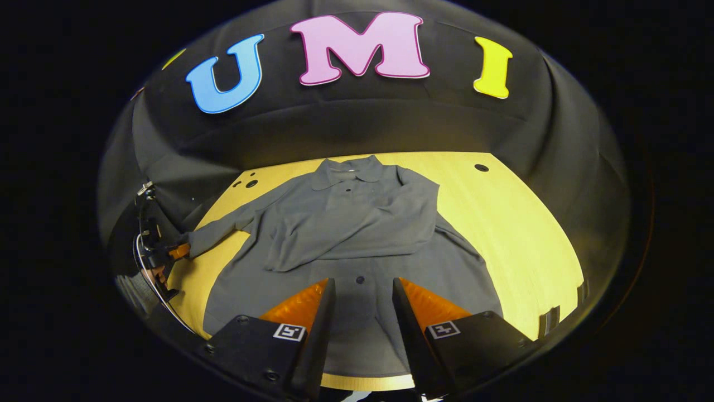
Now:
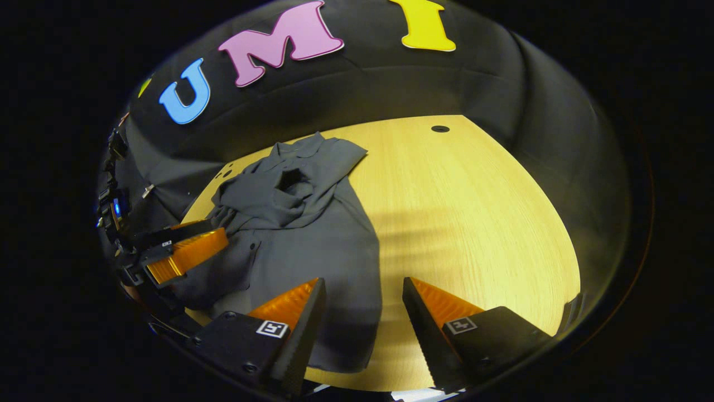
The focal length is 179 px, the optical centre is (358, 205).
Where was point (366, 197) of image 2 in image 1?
[457, 227]
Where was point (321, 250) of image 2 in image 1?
[444, 276]
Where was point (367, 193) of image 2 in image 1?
[456, 224]
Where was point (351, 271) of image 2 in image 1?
[475, 286]
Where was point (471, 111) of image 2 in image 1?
[499, 151]
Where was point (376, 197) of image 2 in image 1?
[465, 228]
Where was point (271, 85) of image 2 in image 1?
[339, 93]
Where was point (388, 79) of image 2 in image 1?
[446, 115]
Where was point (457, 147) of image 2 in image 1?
[499, 186]
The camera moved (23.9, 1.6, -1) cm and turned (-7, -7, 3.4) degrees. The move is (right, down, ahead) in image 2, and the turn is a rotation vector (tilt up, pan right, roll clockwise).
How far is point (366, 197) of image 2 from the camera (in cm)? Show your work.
Same point in image 1: (457, 227)
Lens distortion: too large to triangulate
Depth ≈ 32.5 cm
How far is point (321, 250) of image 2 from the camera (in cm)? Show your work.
Same point in image 1: (444, 276)
Lens distortion: too large to triangulate
Depth ≈ 26.1 cm
